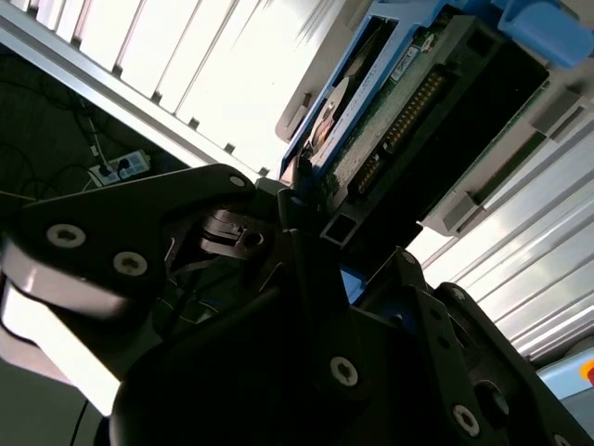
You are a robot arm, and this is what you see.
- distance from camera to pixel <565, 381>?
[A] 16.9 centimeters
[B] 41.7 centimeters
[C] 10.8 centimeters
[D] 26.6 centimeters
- B
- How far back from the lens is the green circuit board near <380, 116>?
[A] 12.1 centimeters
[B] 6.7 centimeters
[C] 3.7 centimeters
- A
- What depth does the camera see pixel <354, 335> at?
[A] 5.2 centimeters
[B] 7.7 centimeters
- B
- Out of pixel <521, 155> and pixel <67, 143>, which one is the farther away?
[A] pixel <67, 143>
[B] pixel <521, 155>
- A
